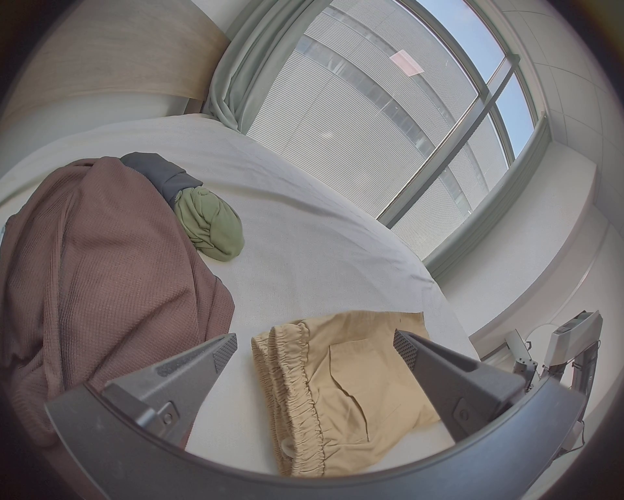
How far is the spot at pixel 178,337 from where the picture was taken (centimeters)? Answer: 11.1
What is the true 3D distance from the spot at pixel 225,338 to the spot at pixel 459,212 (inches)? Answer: 78.2
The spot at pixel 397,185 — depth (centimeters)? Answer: 127.8
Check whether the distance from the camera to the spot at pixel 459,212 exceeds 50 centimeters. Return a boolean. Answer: True
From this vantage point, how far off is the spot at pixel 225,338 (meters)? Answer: 0.082
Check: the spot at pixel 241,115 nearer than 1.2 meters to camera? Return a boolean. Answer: True
